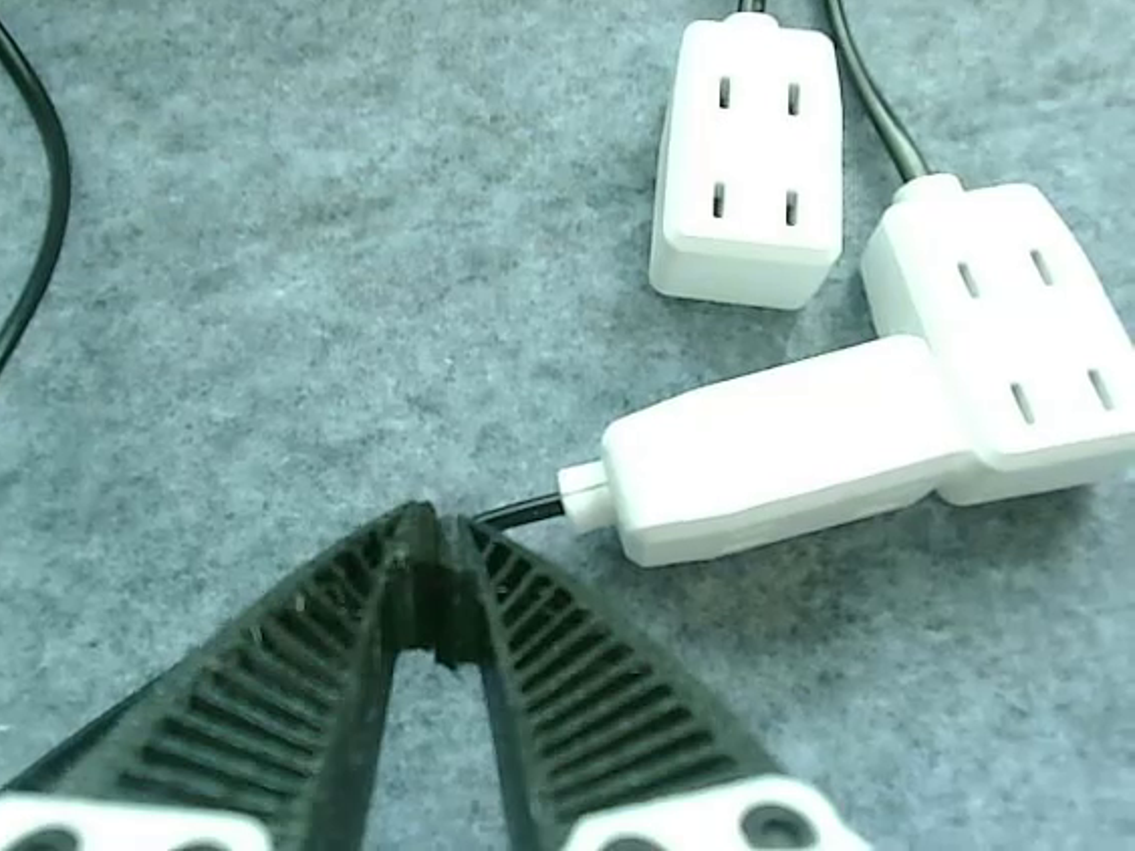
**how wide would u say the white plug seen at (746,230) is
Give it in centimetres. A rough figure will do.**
approximately 3 centimetres

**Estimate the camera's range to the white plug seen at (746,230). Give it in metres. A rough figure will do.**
approximately 0.15 metres

